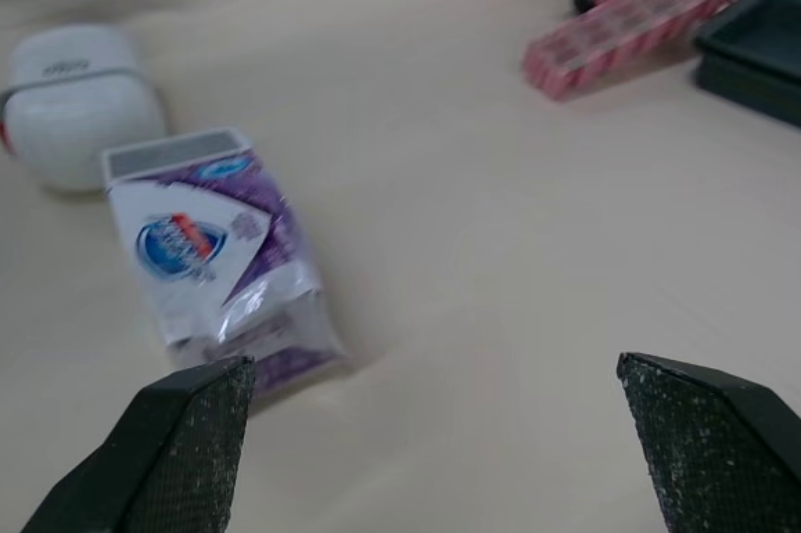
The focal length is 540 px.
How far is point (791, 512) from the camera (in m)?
0.060
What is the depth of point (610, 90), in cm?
33.0
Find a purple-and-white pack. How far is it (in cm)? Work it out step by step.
Location: (214, 242)
Edges: (144, 290), (297, 225)
Size in pixels = √((297 - 144)² + (290 - 225)²) = 166 px
Physical size ≈ 5.5 cm
Distance from the camera = focal length · physical size / size in pixels = 540 · 5.5 / 166 = 17.9 cm
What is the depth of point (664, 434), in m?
0.088
